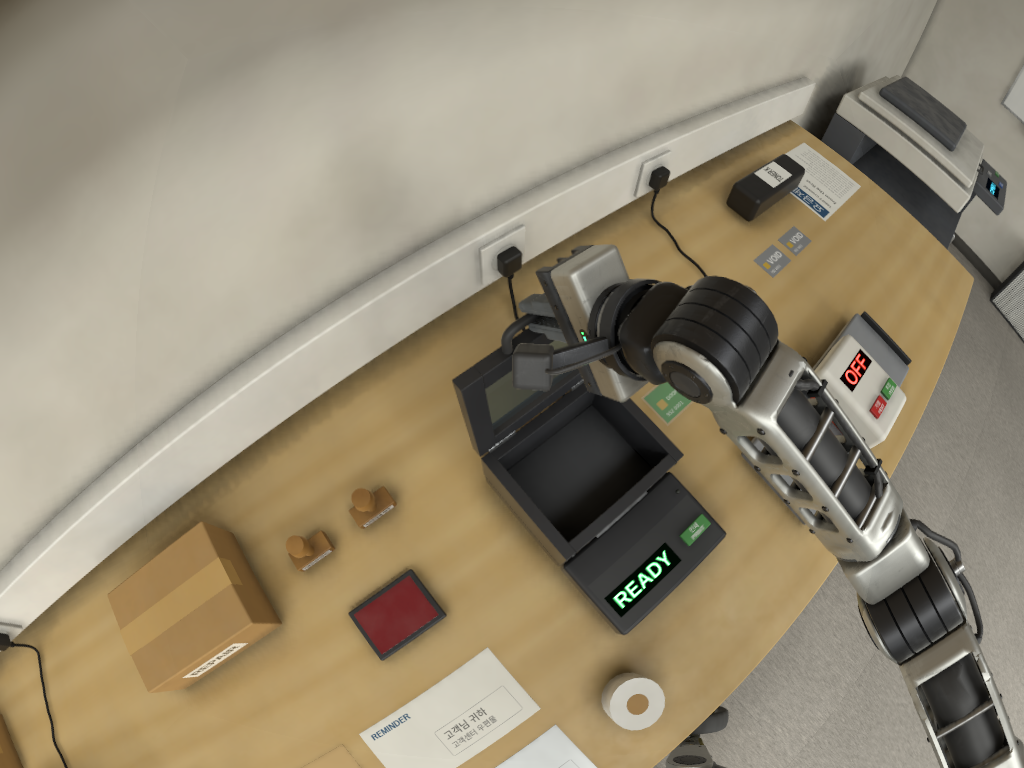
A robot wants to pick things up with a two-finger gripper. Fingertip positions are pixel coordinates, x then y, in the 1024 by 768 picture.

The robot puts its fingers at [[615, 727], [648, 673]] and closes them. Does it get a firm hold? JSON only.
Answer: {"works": true}

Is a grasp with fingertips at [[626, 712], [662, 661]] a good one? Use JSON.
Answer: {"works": false, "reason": "finger_hits_object"}

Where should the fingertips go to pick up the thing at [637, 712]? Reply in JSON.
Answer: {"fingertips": [[609, 726], [652, 672]]}

